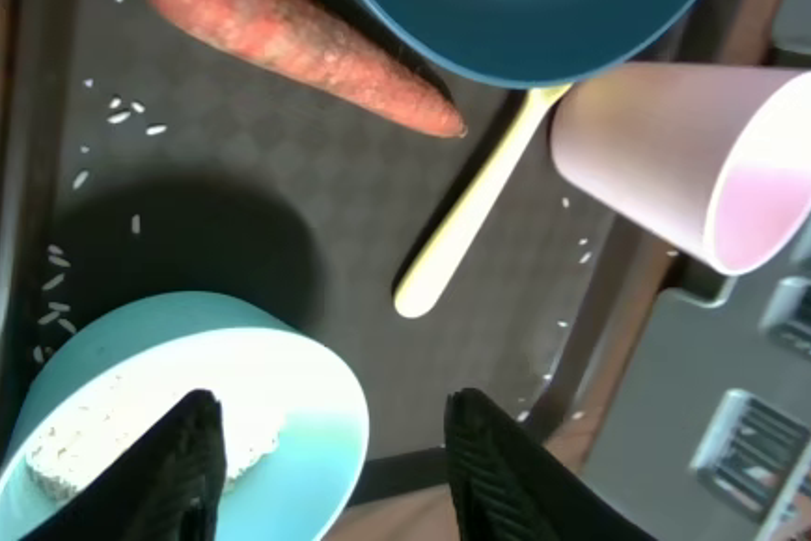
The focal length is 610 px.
[request] Is the bowl at <194, 332> at a distance of more than 10 centimetres from the gripper's fingertips, in a straight line?
[reply] no
[request] Going sideways, which direction moves the gripper toward the cup: right or left?
[reply] right
[request] If someone slid the bowl at <194, 332> over to the cup, would it travel up or down in the frame?
[reply] up
